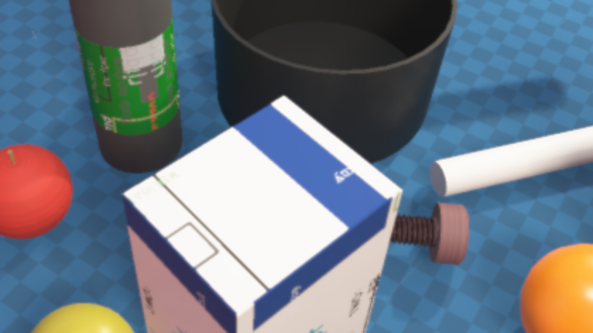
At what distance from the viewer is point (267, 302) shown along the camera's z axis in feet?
0.920

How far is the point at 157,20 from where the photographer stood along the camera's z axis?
1.413 feet

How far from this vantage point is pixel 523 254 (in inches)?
19.43

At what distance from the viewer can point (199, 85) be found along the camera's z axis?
0.579 meters

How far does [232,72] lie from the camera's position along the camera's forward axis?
19.79 inches

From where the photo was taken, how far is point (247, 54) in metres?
0.473

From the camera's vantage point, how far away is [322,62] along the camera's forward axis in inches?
23.55

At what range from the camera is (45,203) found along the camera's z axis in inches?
17.62
